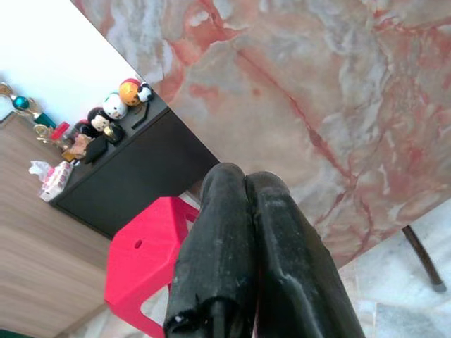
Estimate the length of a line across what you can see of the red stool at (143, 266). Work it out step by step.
Physical span ≈ 34.5 cm
Edge pixels: (128, 322), (162, 197)
Apparent span = √((162 - 128)² + (322 - 197)²) = 130 px
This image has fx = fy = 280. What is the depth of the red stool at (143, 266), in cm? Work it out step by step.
Depth = focal length × physical span / apparent span = 280 × 34.5 / 130 = 74.3 cm
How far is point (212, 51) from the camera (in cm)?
34.5
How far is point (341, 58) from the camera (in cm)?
38.0
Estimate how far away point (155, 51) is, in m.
0.334
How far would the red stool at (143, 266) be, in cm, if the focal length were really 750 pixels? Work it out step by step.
Depth = focal length × physical span / apparent span = 750 × 34.5 / 130 = 199.0 cm
